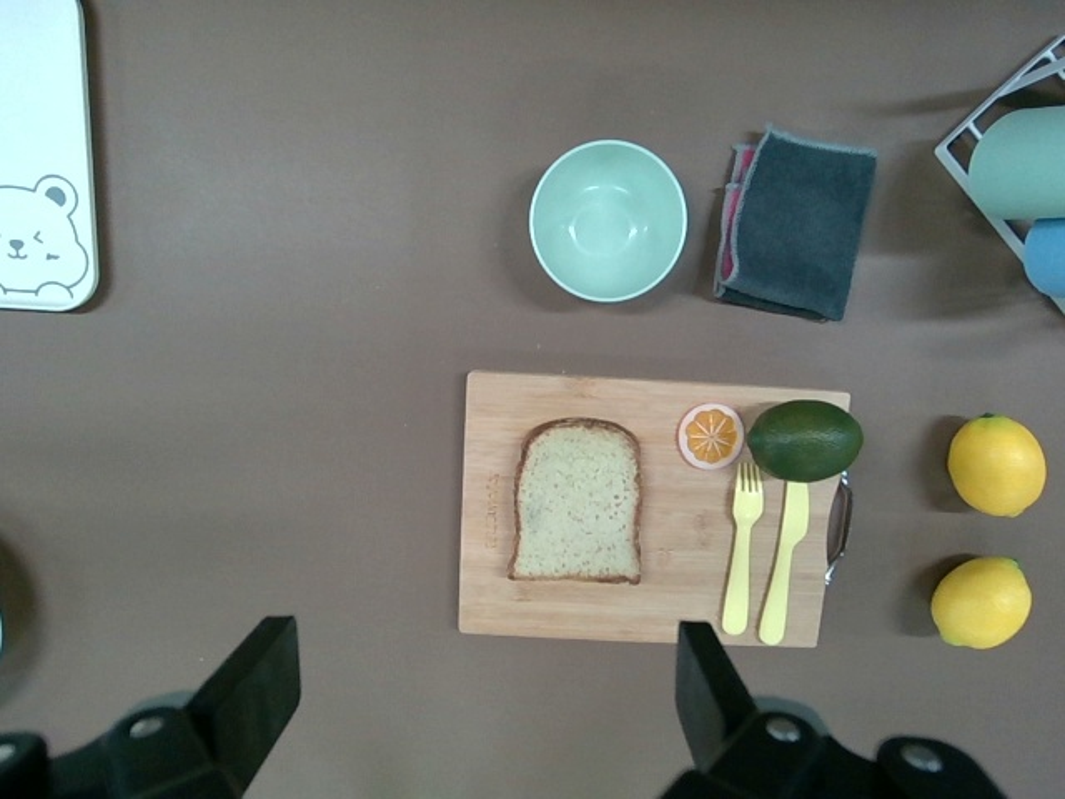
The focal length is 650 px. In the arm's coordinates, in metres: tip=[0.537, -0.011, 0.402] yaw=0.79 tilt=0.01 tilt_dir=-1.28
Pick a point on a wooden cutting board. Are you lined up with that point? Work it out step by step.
Wooden cutting board: at (686, 516)
Going straight down, the gripper lands at: (522, 414)
Offset right in the image: about 0.142 m
Offset up in the image: about -0.093 m
Image right, in the arm's axes = (cos(yaw), sin(yaw)) = (cos(0.79), sin(0.79)) = (0.704, 0.710)
Image up, in the arm's axes = (-sin(yaw), cos(yaw)) = (-0.710, 0.704)
Move = offset right * image right + offset up * image up = 0.142 * (0.704, 0.710) + (-0.093) * (-0.710, 0.704) = (0.166, 0.035) m
New position = tip + move = (0.537, -0.011) + (0.166, 0.035) = (0.703, 0.024) m
Distance to move = sqrt(0.166^2 + 0.035^2) = 0.170 m
Lined up (within 0.02 m)? 0.170 >= 0.02, so no
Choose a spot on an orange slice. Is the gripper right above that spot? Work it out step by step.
Orange slice: at (711, 428)
Going straight down, the gripper lands at: (522, 414)
Offset right in the image: about 0.160 m
Offset up in the image: about -0.014 m
Image right, in the arm's axes = (cos(yaw), sin(yaw)) = (cos(0.79), sin(0.79)) = (0.704, 0.710)
Image up, in the arm's axes = (-sin(yaw), cos(yaw)) = (-0.710, 0.704)
Move = offset right * image right + offset up * image up = 0.160 * (0.704, 0.710) + (-0.014) * (-0.710, 0.704) = (0.123, 0.104) m
New position = tip + move = (0.537, -0.011) + (0.123, 0.104) = (0.660, 0.093) m
Distance to move = sqrt(0.123^2 + 0.104^2) = 0.161 m
Lined up (within 0.02 m)? 0.161 >= 0.02, so no
